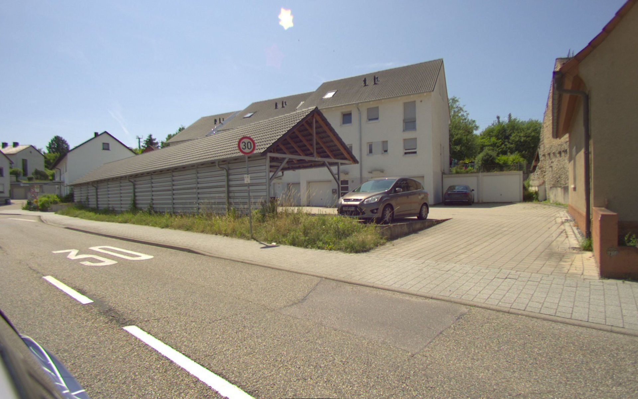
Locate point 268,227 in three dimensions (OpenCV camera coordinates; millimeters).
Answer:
(-1429, 881, 10368)

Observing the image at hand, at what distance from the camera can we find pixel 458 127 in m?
46.9

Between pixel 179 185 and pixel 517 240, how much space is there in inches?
619

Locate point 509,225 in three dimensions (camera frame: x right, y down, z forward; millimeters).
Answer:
(6533, 897, 11071)

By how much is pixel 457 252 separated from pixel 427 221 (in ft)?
13.6

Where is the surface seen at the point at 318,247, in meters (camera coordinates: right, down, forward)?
(0.13, 1.29, 8.94)

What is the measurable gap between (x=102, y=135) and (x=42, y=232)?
3207 cm

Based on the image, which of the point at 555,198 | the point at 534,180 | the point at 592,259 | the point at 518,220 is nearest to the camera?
the point at 592,259

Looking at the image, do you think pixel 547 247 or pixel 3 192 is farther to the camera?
pixel 3 192

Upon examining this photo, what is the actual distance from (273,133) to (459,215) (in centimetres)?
897

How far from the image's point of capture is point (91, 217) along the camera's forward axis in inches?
949

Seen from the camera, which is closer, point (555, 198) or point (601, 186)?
point (601, 186)

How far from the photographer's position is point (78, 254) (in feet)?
31.4

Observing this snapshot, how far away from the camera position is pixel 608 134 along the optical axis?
6969 millimetres

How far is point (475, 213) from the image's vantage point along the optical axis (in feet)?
53.6

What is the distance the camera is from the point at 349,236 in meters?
8.93

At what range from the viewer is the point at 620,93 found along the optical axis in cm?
685

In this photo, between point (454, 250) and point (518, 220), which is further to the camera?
point (518, 220)

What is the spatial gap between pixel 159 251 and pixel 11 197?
79711 mm

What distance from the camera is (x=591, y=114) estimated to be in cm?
734

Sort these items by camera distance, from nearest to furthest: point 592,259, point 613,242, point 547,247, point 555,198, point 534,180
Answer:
point 613,242 < point 592,259 < point 547,247 < point 555,198 < point 534,180

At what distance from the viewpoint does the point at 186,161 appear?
1683cm

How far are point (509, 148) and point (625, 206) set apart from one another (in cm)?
7877
